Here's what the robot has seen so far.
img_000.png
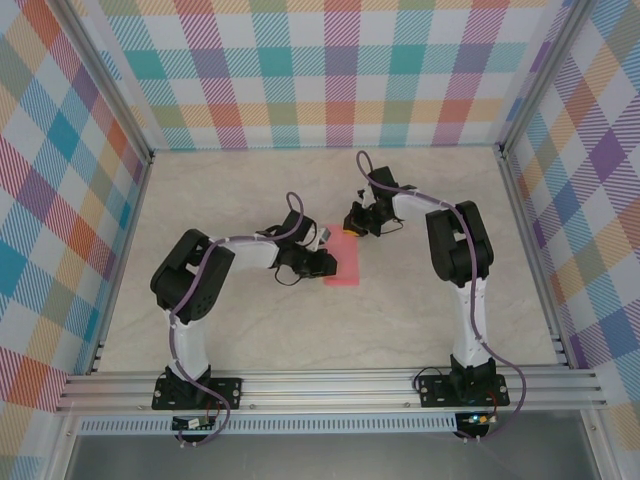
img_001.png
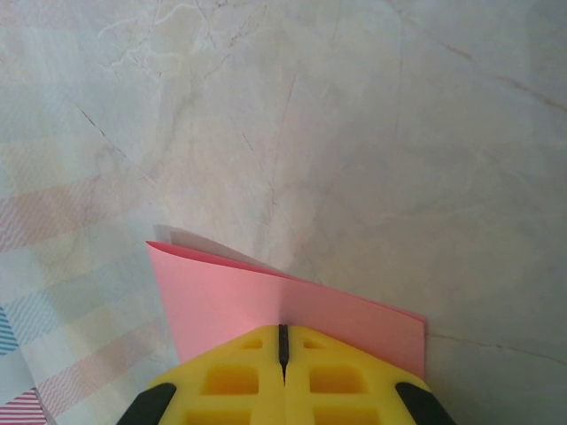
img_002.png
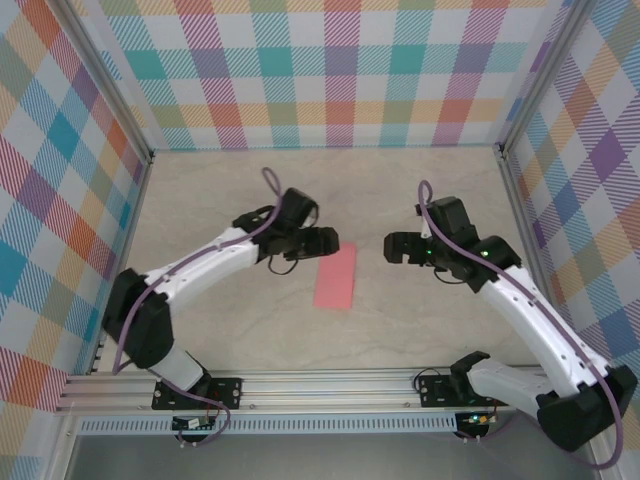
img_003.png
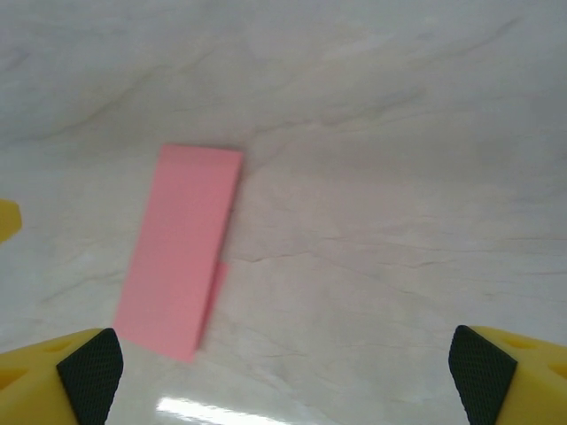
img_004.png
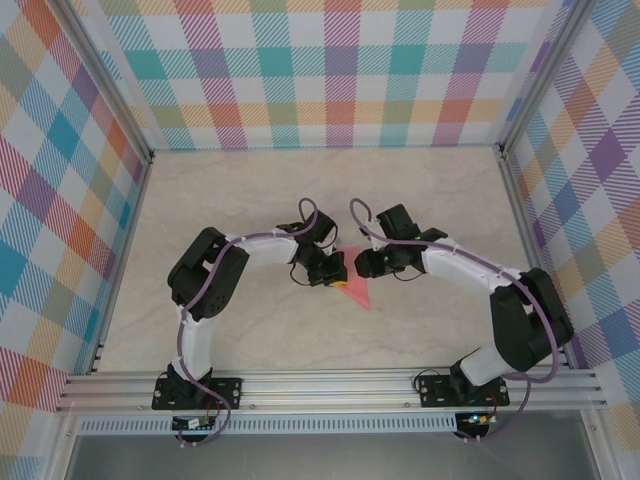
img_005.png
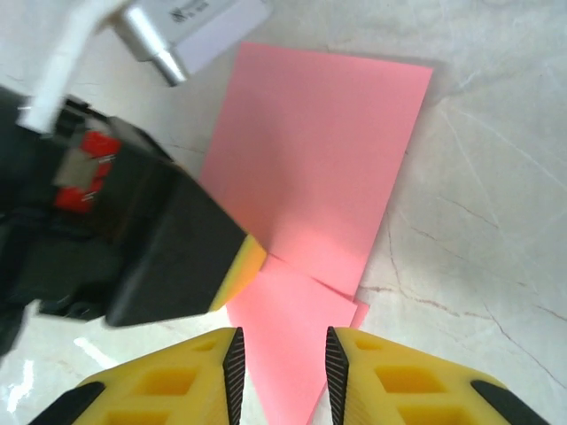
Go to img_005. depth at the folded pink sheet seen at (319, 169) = 6.3in.
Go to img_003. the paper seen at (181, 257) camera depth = 13.1in.
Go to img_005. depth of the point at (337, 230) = 6.3in.
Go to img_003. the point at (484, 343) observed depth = 3.1in.
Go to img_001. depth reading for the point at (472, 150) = 2.0in.
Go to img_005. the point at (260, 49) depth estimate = 6.7in.
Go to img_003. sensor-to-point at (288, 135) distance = 12.9in.
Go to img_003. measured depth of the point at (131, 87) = 15.2in.
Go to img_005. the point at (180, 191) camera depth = 4.4in.
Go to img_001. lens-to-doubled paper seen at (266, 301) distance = 3.6in.
